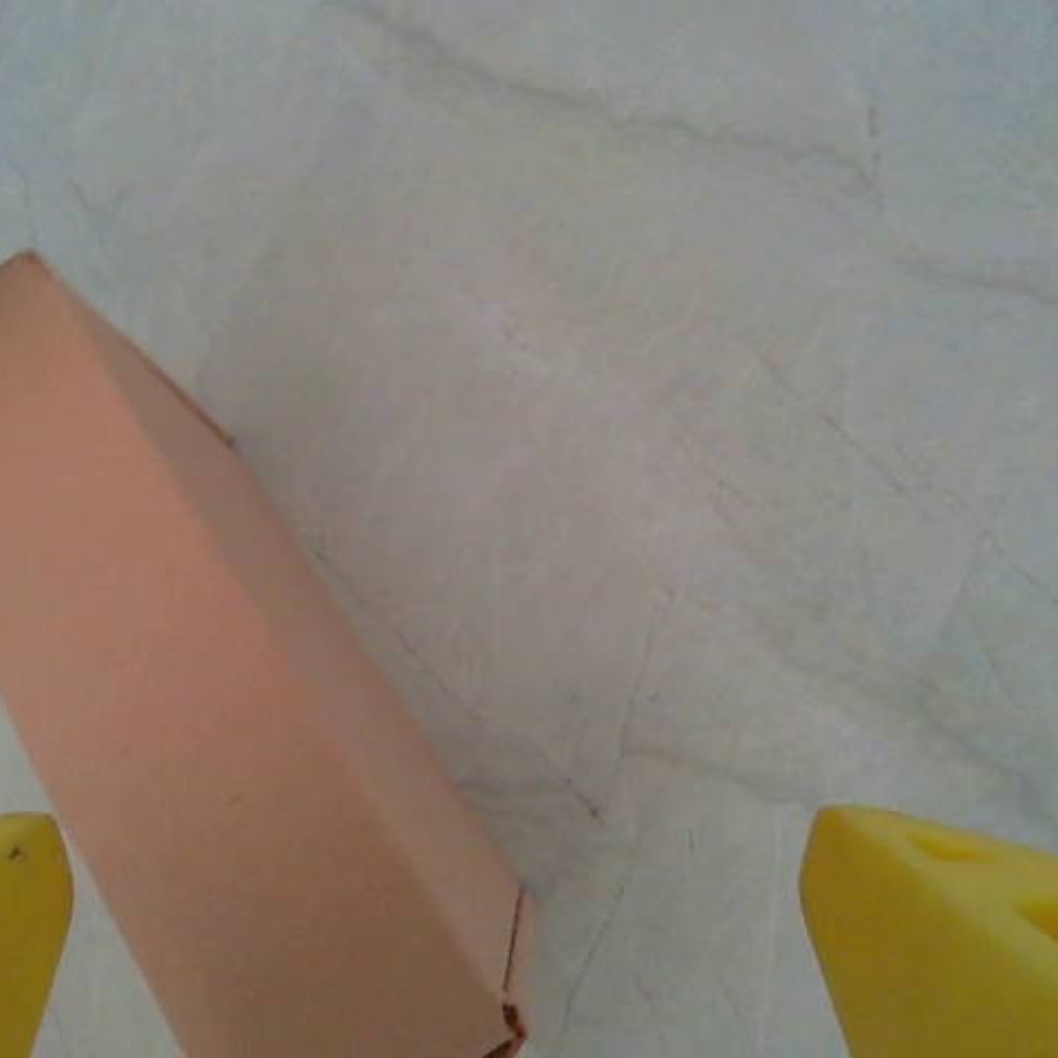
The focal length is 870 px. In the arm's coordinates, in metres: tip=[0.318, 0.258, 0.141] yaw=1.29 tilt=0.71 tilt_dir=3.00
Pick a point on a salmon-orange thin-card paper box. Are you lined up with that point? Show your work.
Salmon-orange thin-card paper box: at (309, 893)
Spot straight below the gripper: (493, 797)
Error right in the picture ≈ -0.021 m
Error up in the picture ≈ -0.008 m
Picture right, in the arm's axes = (cos(yaw), sin(yaw)) = (cos(1.29), sin(1.29)) = (0.277, 0.961)
Picture up, in the arm's axes = (-sin(yaw), cos(yaw)) = (-0.961, 0.277)
Move = error right * picture right + error up * picture up = -0.021 * (0.277, 0.961) + (-0.008) * (-0.961, 0.277) = (0.002, -0.022) m
New position = tip + move = (0.318, 0.258) + (0.002, -0.022) = (0.320, 0.236) m
Distance to move = sqrt(0.002^2 + (-0.022)^2) = 0.022 m
Lined up (within 0.02 m)? 0.022 >= 0.02, so no
